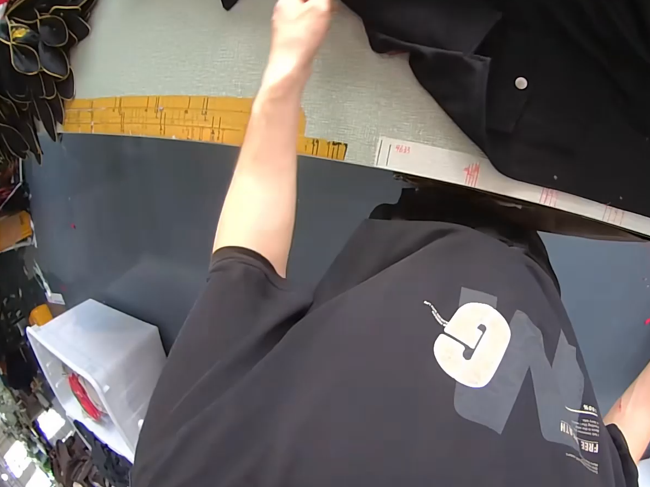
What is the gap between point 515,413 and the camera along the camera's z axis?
0.652 feet

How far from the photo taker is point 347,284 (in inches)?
14.66

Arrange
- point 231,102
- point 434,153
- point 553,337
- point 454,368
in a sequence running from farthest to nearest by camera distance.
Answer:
point 231,102 → point 434,153 → point 553,337 → point 454,368

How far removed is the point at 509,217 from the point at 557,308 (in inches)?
8.46

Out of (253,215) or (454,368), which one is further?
(253,215)

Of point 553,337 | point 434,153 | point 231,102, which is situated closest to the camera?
point 553,337

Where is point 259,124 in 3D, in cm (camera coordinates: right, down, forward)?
(-6.4, -10.7, 29.5)

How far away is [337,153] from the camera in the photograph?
0.43 metres

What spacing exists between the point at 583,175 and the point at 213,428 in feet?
1.55

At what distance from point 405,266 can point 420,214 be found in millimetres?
200

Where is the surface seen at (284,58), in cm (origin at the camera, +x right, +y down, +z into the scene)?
(-4.5, -17.0, 28.0)

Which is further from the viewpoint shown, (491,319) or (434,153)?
(434,153)

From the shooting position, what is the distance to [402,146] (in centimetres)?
40.1

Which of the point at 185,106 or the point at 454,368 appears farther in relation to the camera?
the point at 185,106

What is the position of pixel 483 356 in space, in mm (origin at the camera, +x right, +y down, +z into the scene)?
(125, 94, 242)

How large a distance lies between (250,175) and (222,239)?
6.8 cm

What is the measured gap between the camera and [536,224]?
46.2 centimetres

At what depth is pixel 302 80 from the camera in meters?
0.30

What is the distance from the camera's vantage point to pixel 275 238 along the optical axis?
13.01 inches

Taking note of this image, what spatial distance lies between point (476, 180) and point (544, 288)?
160 millimetres

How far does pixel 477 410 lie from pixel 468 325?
8.5cm

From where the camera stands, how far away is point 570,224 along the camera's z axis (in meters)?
0.43

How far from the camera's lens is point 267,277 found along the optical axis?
31.7 centimetres
